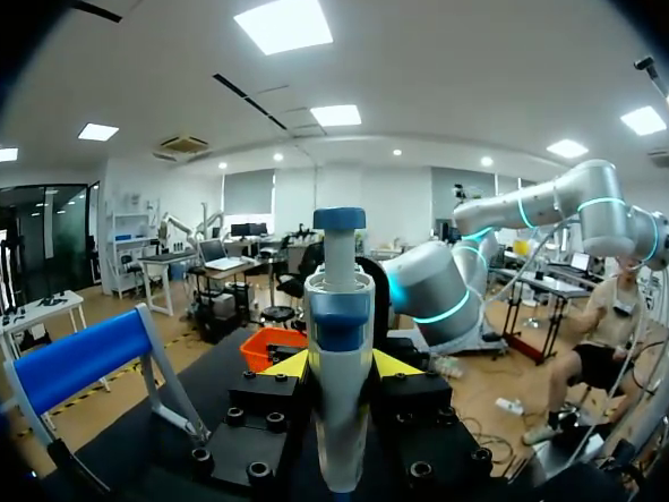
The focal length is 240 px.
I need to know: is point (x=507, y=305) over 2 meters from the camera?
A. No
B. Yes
B.
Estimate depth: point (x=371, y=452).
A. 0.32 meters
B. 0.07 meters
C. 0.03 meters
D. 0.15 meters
A.
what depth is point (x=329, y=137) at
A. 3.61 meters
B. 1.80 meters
A.
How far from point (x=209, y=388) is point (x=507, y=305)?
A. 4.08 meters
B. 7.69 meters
A.
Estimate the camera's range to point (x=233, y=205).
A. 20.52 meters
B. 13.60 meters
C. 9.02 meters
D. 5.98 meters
D.
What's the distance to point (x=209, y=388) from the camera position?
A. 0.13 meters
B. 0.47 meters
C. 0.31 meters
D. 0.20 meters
B.
